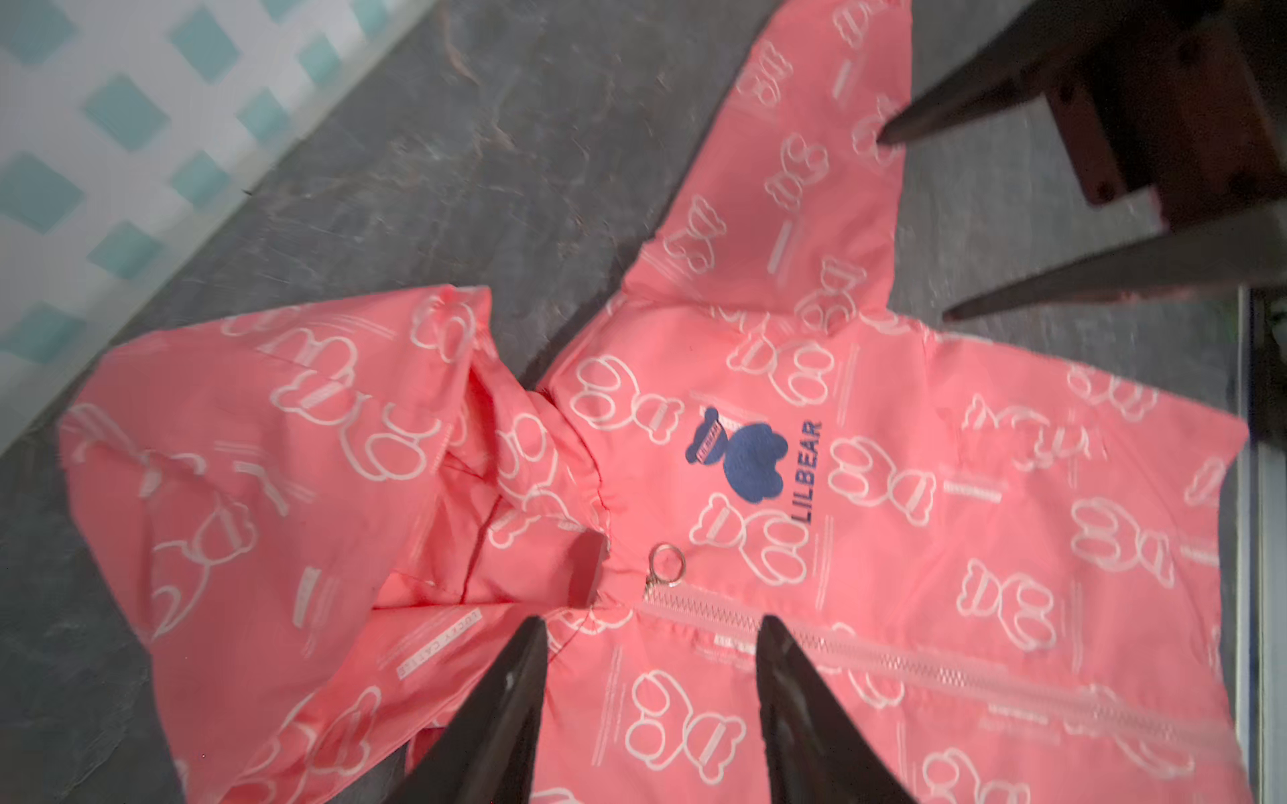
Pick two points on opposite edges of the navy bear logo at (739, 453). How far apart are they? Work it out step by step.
True span ≈ 5.7 cm
Edge pixels: (695, 430), (778, 473)
Span in the image = √((778 - 695)² + (473 - 430)²) = 93 px
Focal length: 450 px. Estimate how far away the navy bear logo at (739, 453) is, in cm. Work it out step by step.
Distance from the camera = focal length × true span / span in the image = 450 × 5.7 / 93 = 27.6 cm
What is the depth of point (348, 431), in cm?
20.6
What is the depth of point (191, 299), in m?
0.27
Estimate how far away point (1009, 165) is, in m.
0.40
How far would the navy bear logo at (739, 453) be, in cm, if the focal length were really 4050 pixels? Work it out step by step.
Distance from the camera = focal length × true span / span in the image = 4050 × 5.7 / 93 = 248.2 cm
